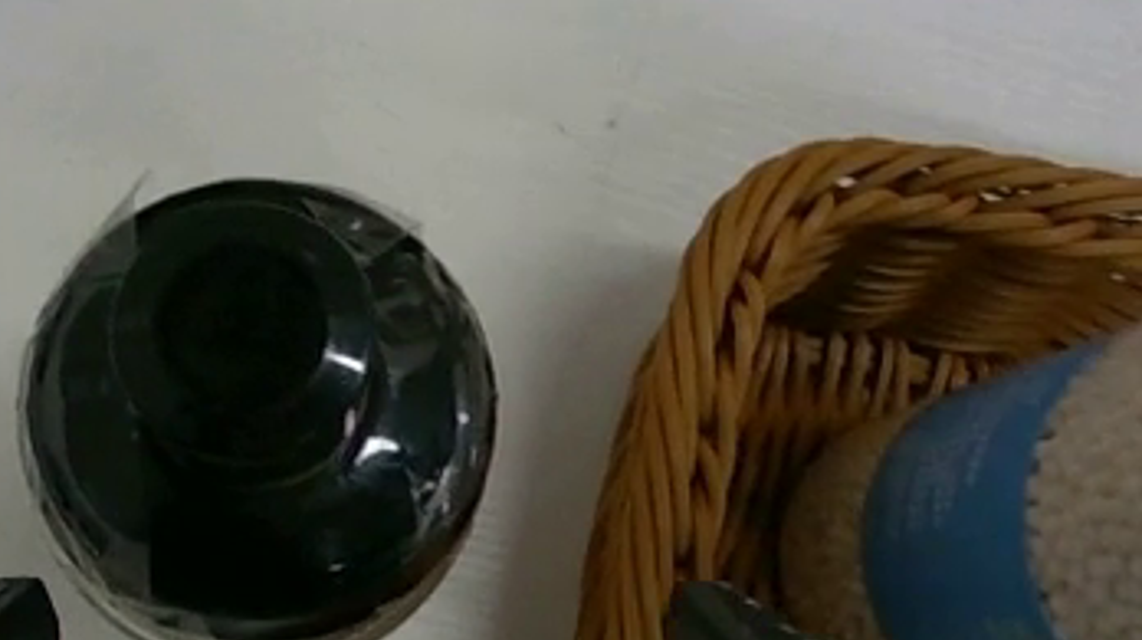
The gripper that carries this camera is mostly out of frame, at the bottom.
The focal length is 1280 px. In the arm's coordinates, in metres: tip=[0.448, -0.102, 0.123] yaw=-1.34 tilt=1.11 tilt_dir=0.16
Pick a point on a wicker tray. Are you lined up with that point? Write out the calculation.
Wicker tray: at (867, 270)
Going straight down, the gripper lands at: (353, 612)
Error right in the image ≈ 0.098 m
Error up in the image ≈ 0.068 m
Image right, in the arm's axes = (cos(yaw), sin(yaw)) = (cos(-1.34), sin(-1.34)) = (0.229, -0.973)
Image up, in the arm's axes = (-sin(yaw), cos(yaw)) = (0.973, 0.229)
Move = error right · image right + error up · image up = 0.098 · (0.229, -0.973) + 0.068 · (0.973, 0.229) = (0.089, -0.080) m
Target = tip + move = (0.448, -0.102) + (0.089, -0.080) = (0.537, -0.182) m
Length of the move = √(0.089² + (-0.080)²) = 0.120 m
Lined up (within 0.02 m)? 0.120 ≥ 0.02, so no
